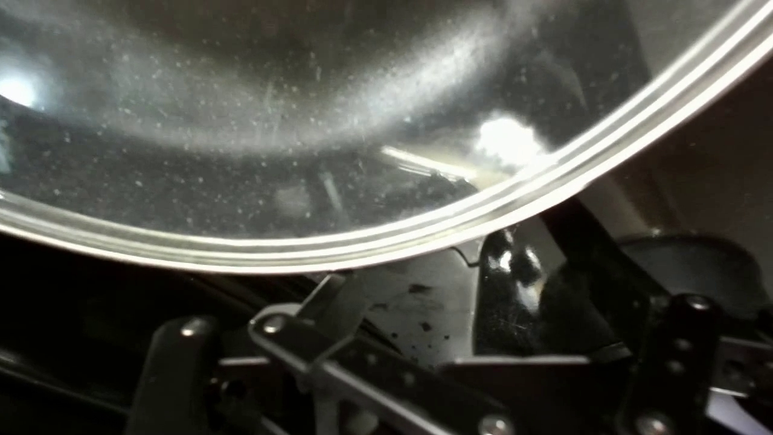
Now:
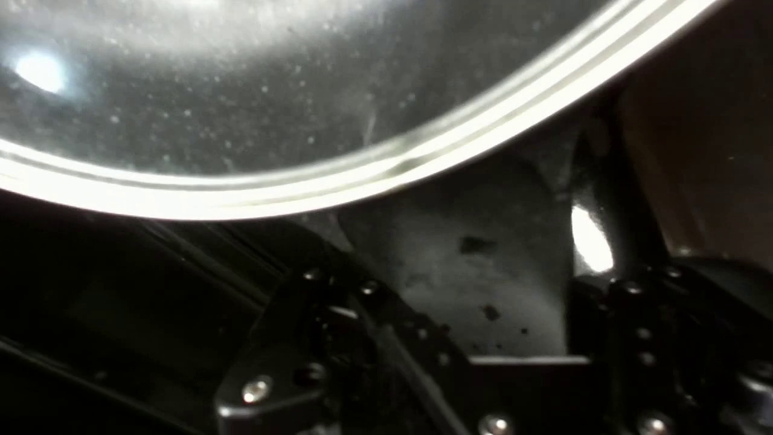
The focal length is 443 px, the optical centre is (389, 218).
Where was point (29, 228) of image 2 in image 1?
[41, 263]
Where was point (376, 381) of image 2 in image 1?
on the gripper
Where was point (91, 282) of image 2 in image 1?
[105, 310]
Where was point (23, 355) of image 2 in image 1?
[48, 386]
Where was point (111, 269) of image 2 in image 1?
[123, 295]
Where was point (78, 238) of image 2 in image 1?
[89, 269]
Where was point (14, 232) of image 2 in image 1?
[27, 269]
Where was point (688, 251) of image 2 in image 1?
[661, 231]
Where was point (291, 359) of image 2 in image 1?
on the gripper
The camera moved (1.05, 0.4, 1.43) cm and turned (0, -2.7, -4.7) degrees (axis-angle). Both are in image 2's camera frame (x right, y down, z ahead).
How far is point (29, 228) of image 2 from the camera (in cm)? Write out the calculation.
In image 1: (41, 263)
Lens distortion: small
Without the rotation = (41, 263) rotated by (0, 2.7, 4.7) degrees = (71, 235)
Parallax in x = 71 - 29 = 42 px
Pixels from centre = 71 - 389 = -318 px
Depth = (focal length × move right - pixels from centre × move ahead) / parallax = (443 × 1.05 - (-318) × 1.43) / 42 = (465.15 - (-454.74)) / 42 = 919.89 / 42 = 21.9 cm
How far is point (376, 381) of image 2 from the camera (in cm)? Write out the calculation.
In image 1: it moves with the camera, so can't triangulate
Estimated depth ≈ 11.6 cm
